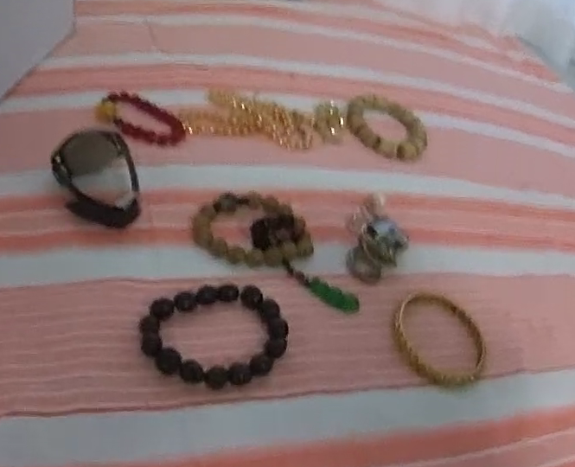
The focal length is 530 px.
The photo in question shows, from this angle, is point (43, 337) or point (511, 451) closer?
point (43, 337)

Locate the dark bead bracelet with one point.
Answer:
(214,338)

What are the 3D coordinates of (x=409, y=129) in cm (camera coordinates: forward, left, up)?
(51.0, -12.2, 10.3)

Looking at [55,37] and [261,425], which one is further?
[55,37]

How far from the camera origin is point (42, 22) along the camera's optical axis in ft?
1.466

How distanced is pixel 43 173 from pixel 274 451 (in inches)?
9.75

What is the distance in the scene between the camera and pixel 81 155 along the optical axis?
1.125 ft

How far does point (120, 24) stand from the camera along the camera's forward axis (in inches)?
21.85

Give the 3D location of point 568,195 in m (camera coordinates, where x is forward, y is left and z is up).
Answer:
(0.534, -0.313, 0.058)

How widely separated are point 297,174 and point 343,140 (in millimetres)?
78

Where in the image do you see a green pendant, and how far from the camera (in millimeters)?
(333, 296), 327 millimeters

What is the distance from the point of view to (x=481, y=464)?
27.6 centimetres

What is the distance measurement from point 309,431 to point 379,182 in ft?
0.760

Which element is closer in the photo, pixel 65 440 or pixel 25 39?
pixel 65 440

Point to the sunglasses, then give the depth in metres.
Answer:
[98, 178], 0.358 metres

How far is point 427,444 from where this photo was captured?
0.902 feet

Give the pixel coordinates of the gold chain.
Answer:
(256, 120)

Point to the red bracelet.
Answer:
[145, 118]

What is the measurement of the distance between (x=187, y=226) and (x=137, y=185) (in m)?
0.043

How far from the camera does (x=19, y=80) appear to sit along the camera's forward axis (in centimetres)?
43.0

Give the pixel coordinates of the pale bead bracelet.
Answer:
(387, 126)

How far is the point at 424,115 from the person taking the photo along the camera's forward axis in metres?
0.549

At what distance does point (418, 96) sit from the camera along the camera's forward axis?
579 mm
